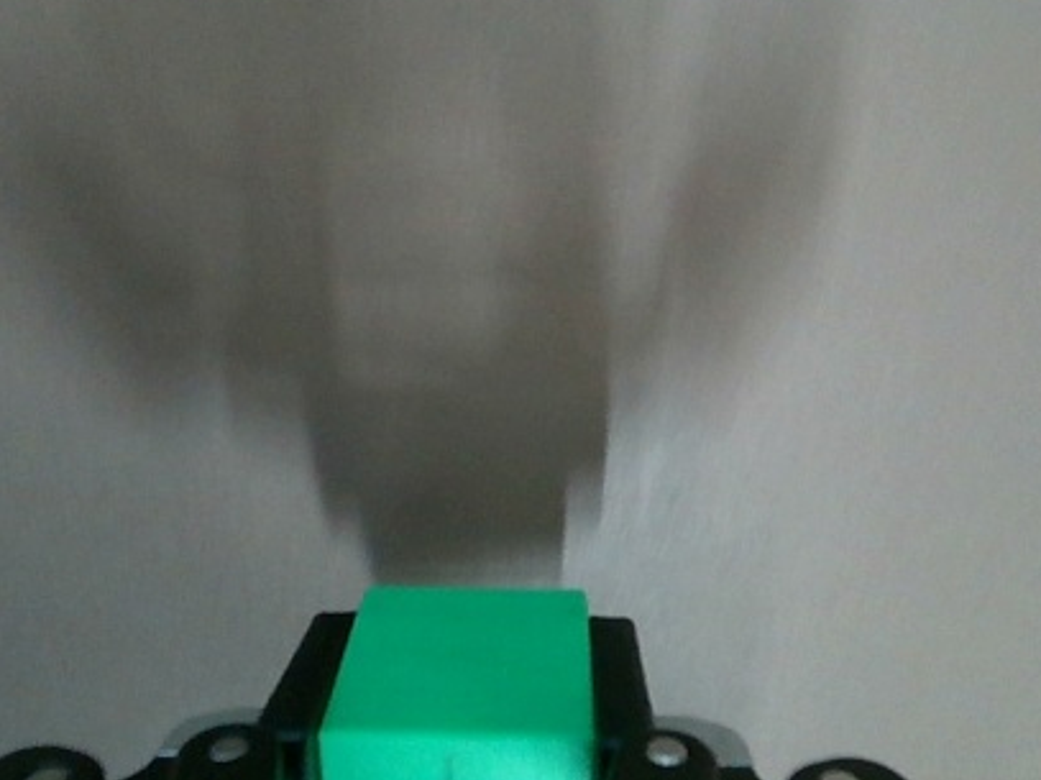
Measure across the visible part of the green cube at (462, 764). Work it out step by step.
Real size ≈ 3.4 cm
Edge pixels: (313, 764), (594, 764)
Size in pixels = 594 - 313 = 281 px
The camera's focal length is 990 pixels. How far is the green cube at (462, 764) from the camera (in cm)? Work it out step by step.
Distance = focal length × real size / size in pixels = 990 × 3.4 / 281 = 12.0 cm
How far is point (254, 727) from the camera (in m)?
0.125
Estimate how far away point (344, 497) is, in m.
0.185
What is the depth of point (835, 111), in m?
0.157
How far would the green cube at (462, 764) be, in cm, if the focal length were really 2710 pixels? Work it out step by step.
Distance = focal length × real size / size in pixels = 2710 × 3.4 / 281 = 32.8 cm
